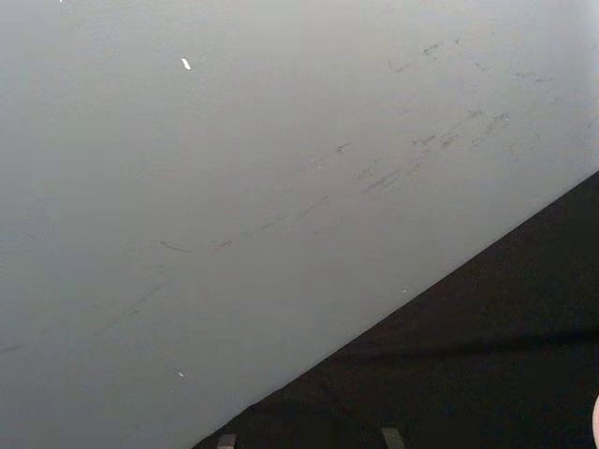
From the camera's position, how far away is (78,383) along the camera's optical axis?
0.38 meters

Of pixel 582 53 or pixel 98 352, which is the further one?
pixel 582 53

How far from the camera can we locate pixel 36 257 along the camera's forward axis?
1.110 feet

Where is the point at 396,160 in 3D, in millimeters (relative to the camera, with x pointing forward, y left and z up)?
(446, -115, 71)

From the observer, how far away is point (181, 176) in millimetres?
365

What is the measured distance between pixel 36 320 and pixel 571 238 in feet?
1.66

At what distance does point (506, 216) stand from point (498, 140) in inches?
6.27

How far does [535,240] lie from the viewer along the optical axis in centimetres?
33.7

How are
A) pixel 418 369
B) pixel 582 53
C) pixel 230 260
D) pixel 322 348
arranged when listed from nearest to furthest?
pixel 418 369
pixel 322 348
pixel 230 260
pixel 582 53

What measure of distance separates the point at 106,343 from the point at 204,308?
4.07 inches

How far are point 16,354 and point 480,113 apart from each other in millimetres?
585

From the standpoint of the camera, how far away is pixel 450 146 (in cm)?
46.8

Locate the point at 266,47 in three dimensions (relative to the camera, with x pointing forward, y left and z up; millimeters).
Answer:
(363, 34, 170)

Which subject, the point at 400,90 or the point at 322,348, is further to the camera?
the point at 400,90

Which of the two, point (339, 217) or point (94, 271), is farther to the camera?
point (339, 217)

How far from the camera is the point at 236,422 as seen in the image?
29.3 centimetres

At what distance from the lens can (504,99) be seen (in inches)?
18.90

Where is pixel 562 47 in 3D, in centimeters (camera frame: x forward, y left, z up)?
(49.3, -35.2, 23.2)

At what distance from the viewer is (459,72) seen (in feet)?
1.46

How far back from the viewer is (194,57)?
343mm

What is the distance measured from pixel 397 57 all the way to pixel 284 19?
0.445ft

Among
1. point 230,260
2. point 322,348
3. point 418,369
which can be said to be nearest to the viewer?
point 418,369

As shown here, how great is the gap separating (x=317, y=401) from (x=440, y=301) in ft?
0.42
